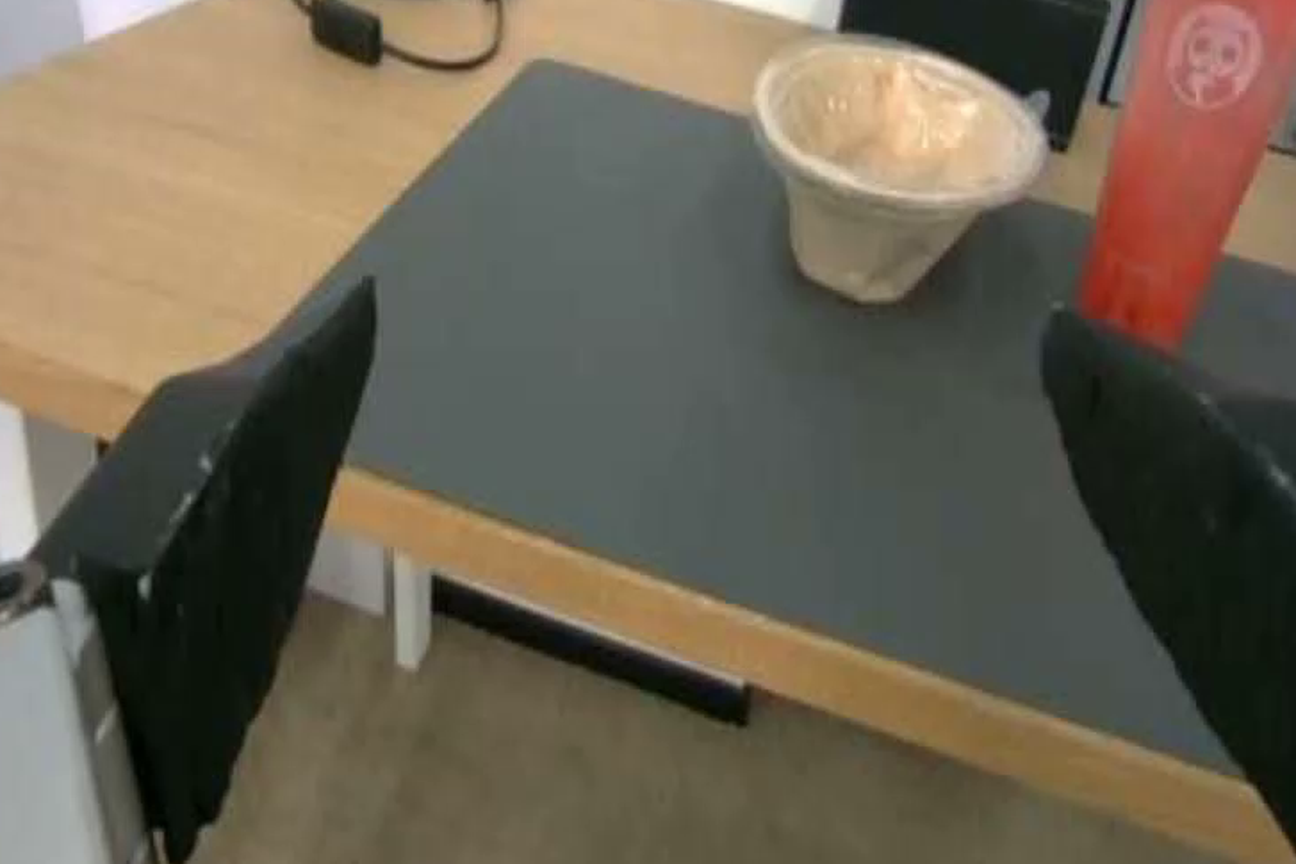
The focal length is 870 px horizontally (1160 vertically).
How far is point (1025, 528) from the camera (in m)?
0.337
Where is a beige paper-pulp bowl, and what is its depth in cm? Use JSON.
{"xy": [892, 143], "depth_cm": 54.2}
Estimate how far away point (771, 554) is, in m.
0.305
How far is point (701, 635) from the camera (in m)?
0.289
